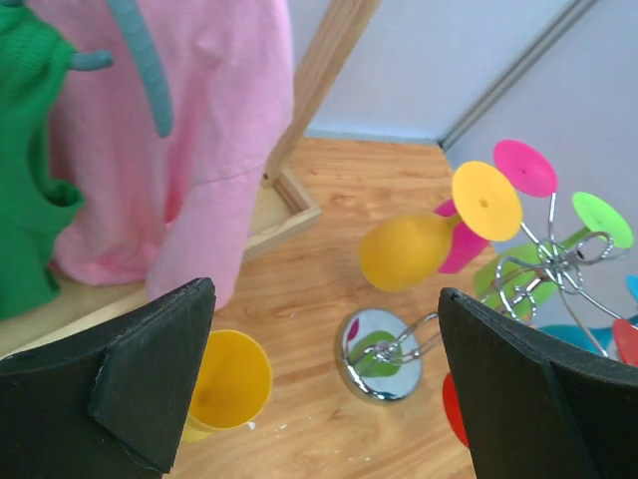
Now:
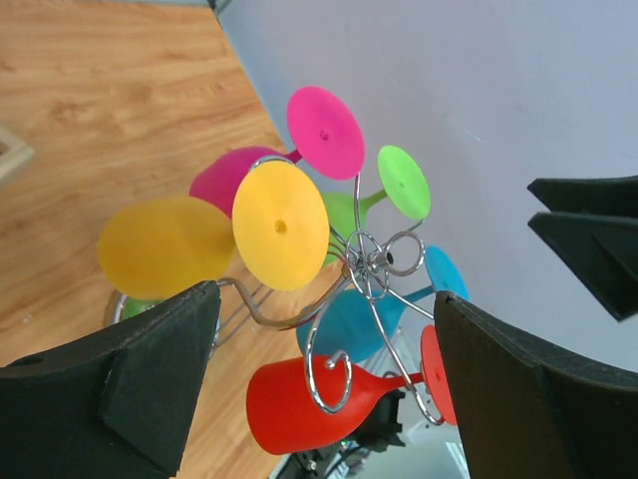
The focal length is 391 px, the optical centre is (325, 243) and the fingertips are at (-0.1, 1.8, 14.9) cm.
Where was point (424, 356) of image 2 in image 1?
[618, 338]
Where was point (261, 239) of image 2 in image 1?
[470, 204]
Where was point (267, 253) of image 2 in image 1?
[474, 213]
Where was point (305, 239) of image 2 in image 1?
[502, 215]
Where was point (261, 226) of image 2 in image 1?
[470, 197]
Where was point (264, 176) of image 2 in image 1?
[474, 170]
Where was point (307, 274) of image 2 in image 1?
[505, 233]
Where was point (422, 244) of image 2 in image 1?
[610, 240]
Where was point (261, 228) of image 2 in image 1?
[470, 198]
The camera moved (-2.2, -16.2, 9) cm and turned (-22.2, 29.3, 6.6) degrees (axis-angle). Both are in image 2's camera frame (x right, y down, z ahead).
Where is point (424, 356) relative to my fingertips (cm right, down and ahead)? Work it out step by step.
Match in image 1: (618, 338)
Lens distortion: small
Corrected for the turn = (618, 338) rotated by (22.2, -29.3, -6.6) degrees = (374, 161)
Disparity in y = 161 − 356 = -195 px
Pixels from centre = 161 − 243 = -82 px
Depth = (focal length × move down − pixels from centre × move ahead) ÷ disparity = (391 × (-16.2) − (-82) × 9) ÷ (-195) = (-6334.2 − (-738)) ÷ (-195) = -5596.2 ÷ (-195) = 28.7 cm
Right of the camera = (x − centre x) × depth ÷ focal length = (424 − 325) × 28.7 ÷ 391 = 7.3 cm
Down from the camera = (y − centre y) × depth ÷ focal length = (356 − 243) × 28.7 ÷ 391 = 8.3 cm
From the fingertips = (right, down, depth) − fingertips = (7.3, 8.3, 28.7) − (-0.1, 1.8, 14.9) = (7.4, 6.5, 13.8) cm
Between the fingers? no
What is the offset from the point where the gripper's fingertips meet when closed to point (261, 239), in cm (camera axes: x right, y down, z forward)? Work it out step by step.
Match in image 1: (470, 204)
Lens distortion: small
Corrected for the turn = (470, 204) rotated by (22.2, -29.3, -6.6) degrees = (251, 33)
Disparity in y = 33 − 239 = -206 px
Pixels from centre = 33 − 243 = -210 px
Depth = (focal length × move down − pixels from centre × move ahead) ÷ disparity = (391 × (-16.2) − (-210) × 9) ÷ (-206) = (-6334.2 − (-1890)) ÷ (-206) = -4444.2 ÷ (-206) = 21.6 cm
Right of the camera = (x − centre x) × depth ÷ focal length = (261 − 325) × 21.6 ÷ 391 = -3.5 cm
Down from the camera = (y − centre y) × depth ÷ focal length = (239 − 243) × 21.6 ÷ 391 = -0.2 cm
From the fingertips = (right, down, depth) − fingertips = (-3.5, -0.2, 21.6) − (-0.1, 1.8, 14.9) = (-3.4, -2.0, 6.7) cm
Between the fingers? no
